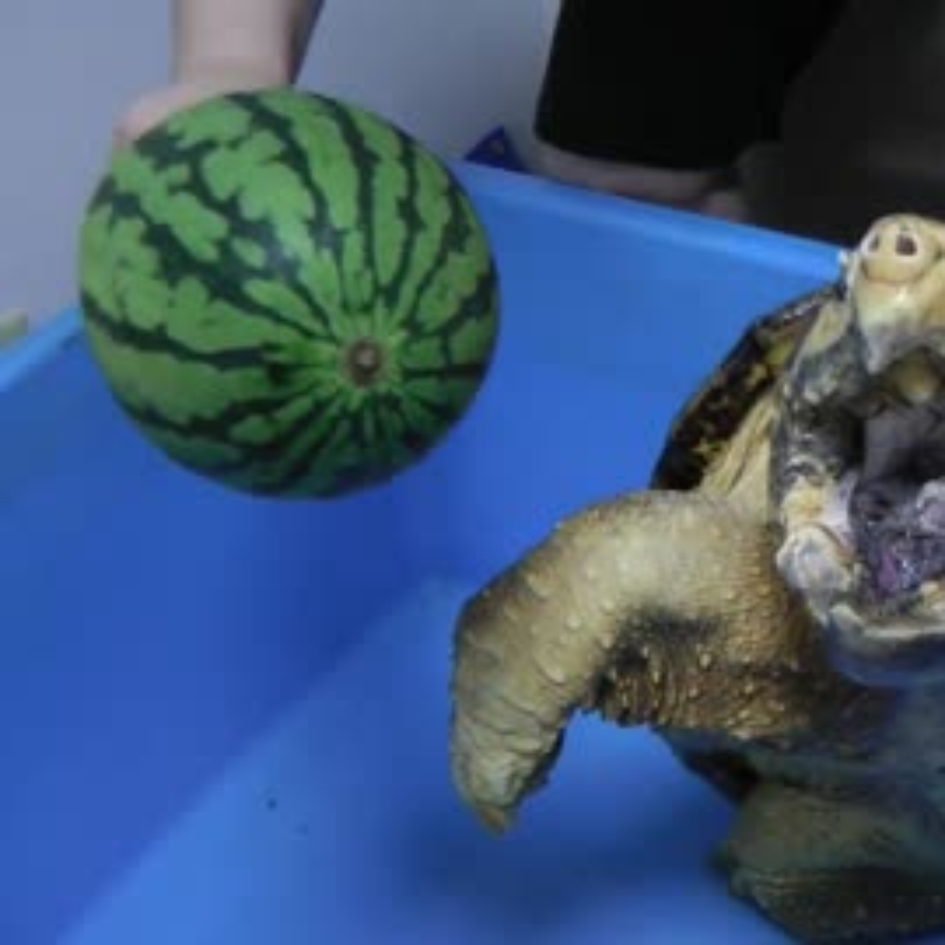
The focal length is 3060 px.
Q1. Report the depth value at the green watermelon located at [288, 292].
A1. 133.3 centimeters

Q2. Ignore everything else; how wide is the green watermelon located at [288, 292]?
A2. 19.0 centimeters

